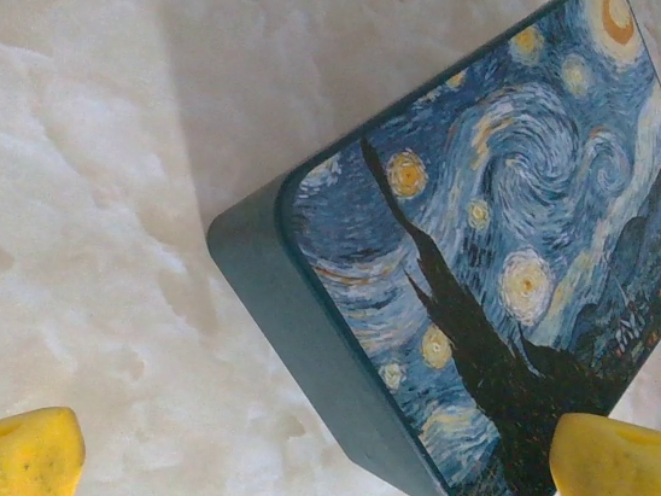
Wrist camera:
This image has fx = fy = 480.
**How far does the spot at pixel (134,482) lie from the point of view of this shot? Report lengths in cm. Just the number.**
15.7

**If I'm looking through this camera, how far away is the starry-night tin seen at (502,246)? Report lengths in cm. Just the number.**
14.5

